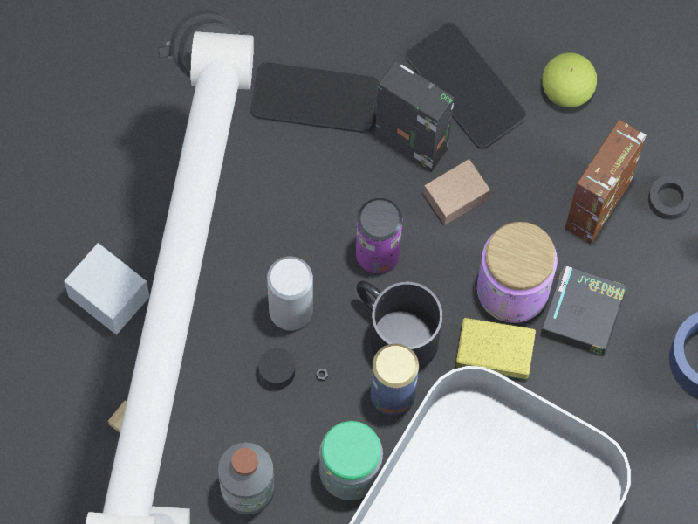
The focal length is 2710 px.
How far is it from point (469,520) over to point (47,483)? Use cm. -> 50 cm.
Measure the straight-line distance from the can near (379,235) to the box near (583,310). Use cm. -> 28 cm.
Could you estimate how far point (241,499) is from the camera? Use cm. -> 312 cm.
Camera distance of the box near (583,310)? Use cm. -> 325 cm.
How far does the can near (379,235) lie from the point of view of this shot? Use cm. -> 316 cm.
